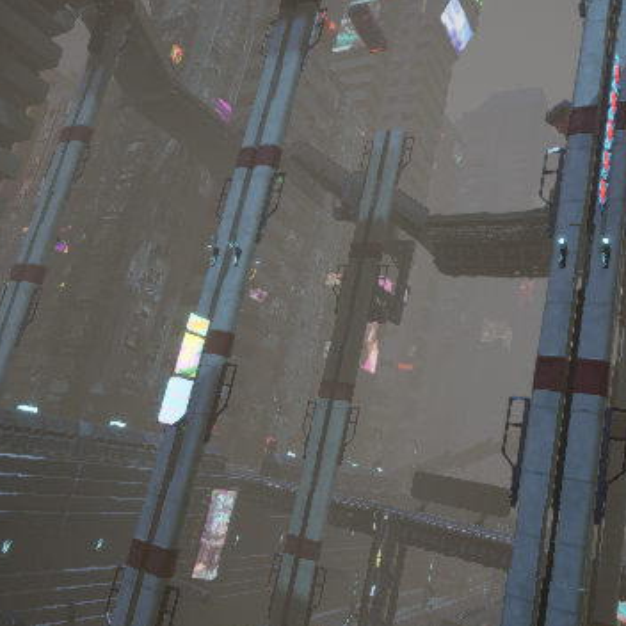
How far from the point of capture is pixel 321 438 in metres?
33.3

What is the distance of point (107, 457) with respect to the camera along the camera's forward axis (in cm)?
3641

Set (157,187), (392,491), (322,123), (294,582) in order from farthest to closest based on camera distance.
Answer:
(322,123) → (392,491) → (157,187) → (294,582)

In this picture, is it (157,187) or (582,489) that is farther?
(157,187)

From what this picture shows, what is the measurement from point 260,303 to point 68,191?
26414 millimetres

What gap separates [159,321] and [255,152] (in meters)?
29.7

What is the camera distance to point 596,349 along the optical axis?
16154 millimetres

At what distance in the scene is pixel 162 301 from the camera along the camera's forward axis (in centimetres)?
5458

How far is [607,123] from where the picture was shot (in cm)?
1687

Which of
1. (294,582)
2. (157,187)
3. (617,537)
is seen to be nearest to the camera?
(617,537)

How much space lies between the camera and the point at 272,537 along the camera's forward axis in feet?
159

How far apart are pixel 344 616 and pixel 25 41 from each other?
5436 cm

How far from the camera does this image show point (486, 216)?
3341cm

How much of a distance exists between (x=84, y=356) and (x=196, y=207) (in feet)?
57.6

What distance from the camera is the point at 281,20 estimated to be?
98.0 ft

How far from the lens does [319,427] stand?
3371 centimetres

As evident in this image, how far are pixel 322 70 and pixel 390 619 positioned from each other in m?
57.4

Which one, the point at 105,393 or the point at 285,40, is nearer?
the point at 285,40

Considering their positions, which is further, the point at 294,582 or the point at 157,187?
the point at 157,187

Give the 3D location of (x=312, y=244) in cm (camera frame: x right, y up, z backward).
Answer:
(34, 789, -6829)

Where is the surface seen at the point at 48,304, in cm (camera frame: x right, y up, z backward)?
(-2413, 52, -5785)

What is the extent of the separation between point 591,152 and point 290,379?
54.4m

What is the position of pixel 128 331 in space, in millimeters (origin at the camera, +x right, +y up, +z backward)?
(-14804, -1723, -50077)
